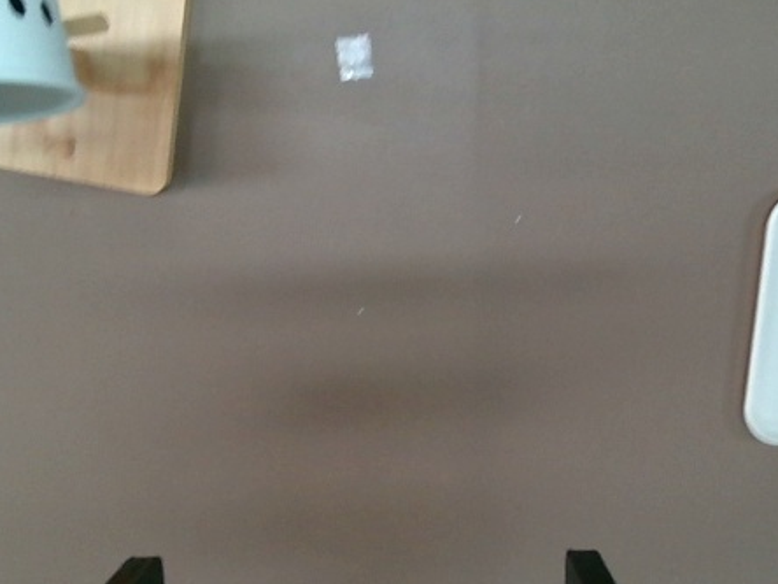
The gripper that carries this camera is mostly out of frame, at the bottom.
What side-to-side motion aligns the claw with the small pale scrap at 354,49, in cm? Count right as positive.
-3.3
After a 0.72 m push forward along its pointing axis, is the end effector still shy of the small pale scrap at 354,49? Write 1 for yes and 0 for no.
0
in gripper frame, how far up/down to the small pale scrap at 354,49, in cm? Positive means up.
22.6
